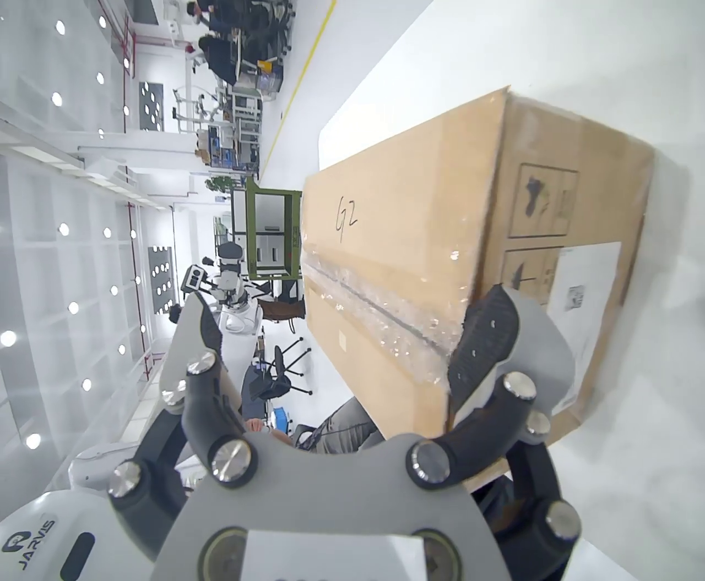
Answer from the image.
camera proximity pixel 287,251 vs pixel 210,207: pixel 287,251
farther of pixel 557,305 and pixel 509,543: pixel 557,305
pixel 329,390 distance from lens (metres): 2.73
farther of pixel 498,74 and pixel 129,416: pixel 129,416
distance from pixel 557,305 to pixel 509,543 (metres): 0.13
d(pixel 498,74, pixel 129,416) (metres): 7.24
